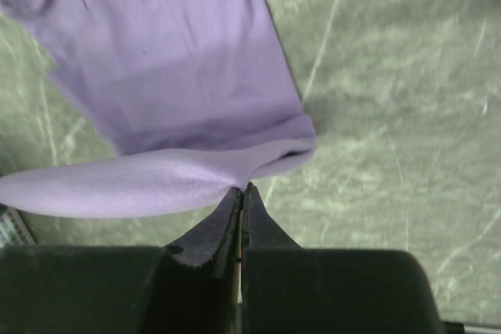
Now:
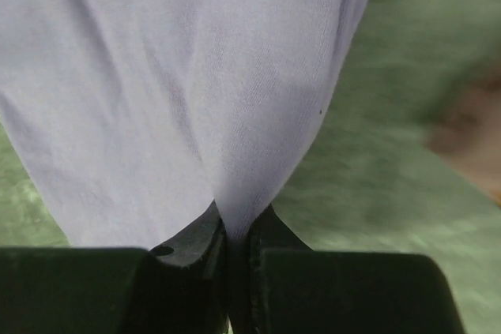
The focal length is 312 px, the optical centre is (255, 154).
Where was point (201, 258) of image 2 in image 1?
on the gripper
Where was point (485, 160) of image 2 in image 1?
out of view
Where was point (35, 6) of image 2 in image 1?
out of view
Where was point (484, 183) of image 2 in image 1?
out of view
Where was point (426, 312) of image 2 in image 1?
on the gripper
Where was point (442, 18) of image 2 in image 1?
out of view
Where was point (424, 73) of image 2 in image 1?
out of view
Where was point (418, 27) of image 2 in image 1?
out of view
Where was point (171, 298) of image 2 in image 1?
on the gripper
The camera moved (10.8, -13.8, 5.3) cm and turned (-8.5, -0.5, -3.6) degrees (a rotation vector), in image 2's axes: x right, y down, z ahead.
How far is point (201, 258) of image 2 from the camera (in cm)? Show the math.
Match in image 1: it moves with the camera, so can't triangulate
Estimated depth ≈ 6.6 cm
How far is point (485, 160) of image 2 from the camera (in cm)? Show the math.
Match in image 1: out of view, so can't triangulate
Estimated depth ≈ 13.7 cm
